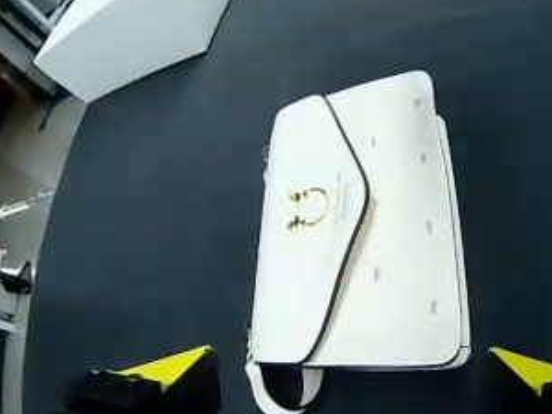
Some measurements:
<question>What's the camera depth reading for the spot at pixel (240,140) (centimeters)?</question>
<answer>40.2</answer>
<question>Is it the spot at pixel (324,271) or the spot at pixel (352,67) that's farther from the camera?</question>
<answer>spot at pixel (352,67)</answer>
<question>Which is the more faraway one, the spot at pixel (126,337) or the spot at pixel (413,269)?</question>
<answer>spot at pixel (126,337)</answer>
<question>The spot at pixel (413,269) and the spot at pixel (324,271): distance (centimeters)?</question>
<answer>5.3</answer>
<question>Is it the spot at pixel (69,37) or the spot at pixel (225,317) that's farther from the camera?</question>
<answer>spot at pixel (69,37)</answer>
